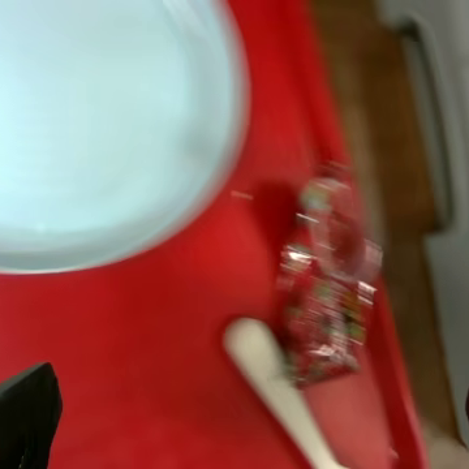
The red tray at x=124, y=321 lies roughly 13.3cm from the fingertips.
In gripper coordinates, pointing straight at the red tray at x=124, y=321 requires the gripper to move down.
